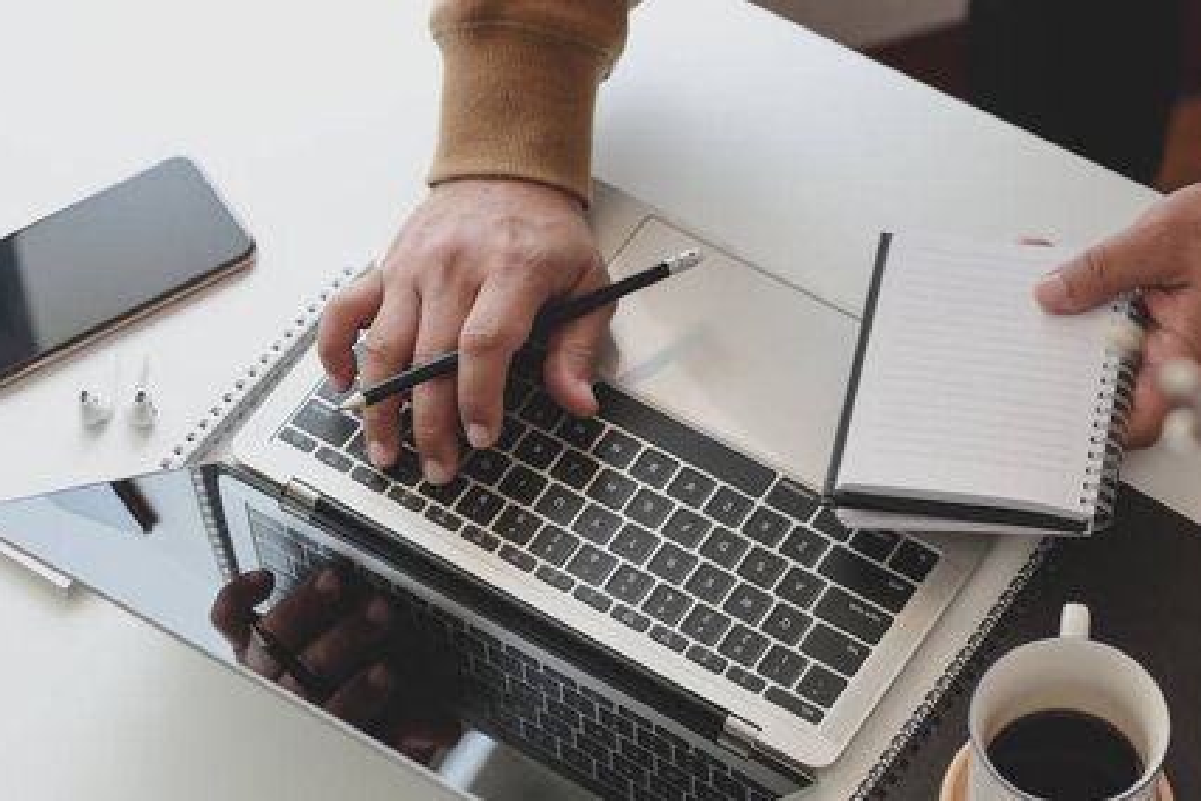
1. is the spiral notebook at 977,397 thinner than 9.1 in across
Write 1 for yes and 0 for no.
1
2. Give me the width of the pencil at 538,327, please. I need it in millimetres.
7 mm
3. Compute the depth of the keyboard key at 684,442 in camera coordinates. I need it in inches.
44 in
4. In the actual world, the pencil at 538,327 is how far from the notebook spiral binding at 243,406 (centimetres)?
13 cm
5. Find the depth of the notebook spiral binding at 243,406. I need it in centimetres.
114 cm
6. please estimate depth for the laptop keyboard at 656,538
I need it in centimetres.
110 cm
